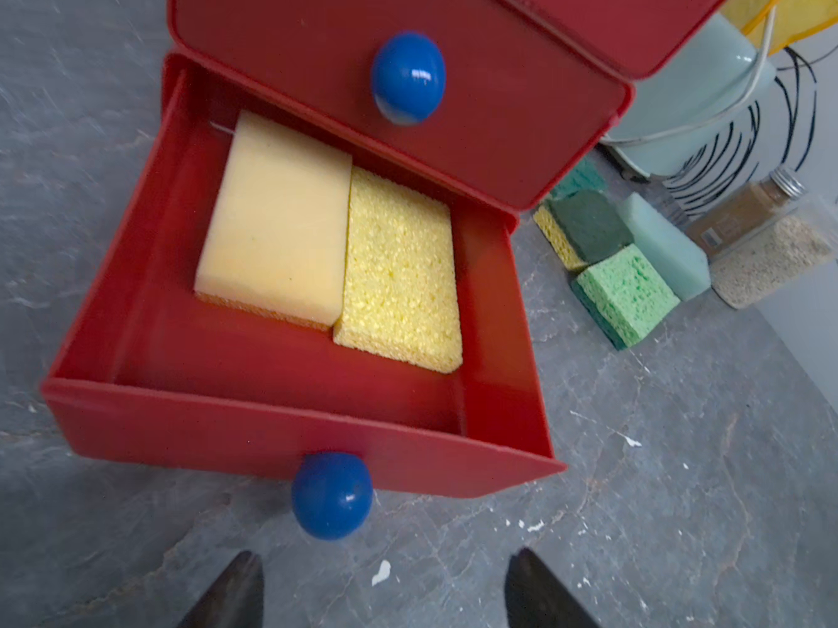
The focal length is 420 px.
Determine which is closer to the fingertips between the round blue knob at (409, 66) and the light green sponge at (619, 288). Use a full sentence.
From the fingertips, the nearer of the round blue knob at (409, 66) and the light green sponge at (619, 288) is the round blue knob.
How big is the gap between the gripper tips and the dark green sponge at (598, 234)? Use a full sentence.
The dark green sponge at (598, 234) lies roughly 389 millimetres from the fingertips.
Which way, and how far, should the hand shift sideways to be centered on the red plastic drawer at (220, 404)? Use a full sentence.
Relative to the jaws, the side-to-side position of the red plastic drawer at (220, 404) is 47 millimetres to the left.
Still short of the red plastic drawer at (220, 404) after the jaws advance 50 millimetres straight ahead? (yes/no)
No.
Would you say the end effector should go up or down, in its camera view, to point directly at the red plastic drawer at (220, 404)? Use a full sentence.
To face the red plastic drawer at (220, 404) head-on, the arm should shift in its camera frame up.
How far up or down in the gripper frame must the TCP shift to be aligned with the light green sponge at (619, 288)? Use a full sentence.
In the tool frame, the vertical correction needed to align with the light green sponge at (619, 288) is 51 millimetres down.
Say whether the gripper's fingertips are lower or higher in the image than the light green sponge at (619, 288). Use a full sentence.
The gripper's fingertips are lower in the image.
